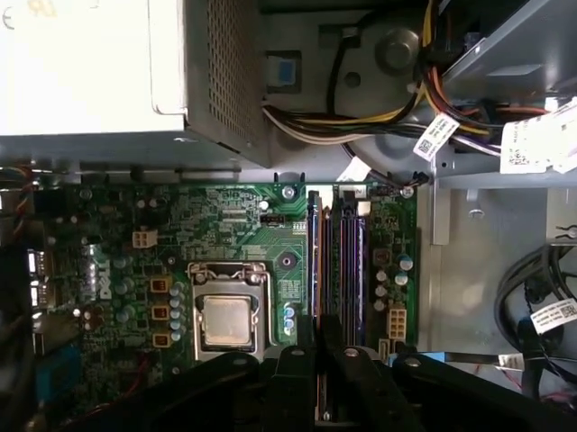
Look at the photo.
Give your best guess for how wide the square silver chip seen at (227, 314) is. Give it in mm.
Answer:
32 millimeters.
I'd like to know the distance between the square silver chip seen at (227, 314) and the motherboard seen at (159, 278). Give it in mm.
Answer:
50 millimeters.
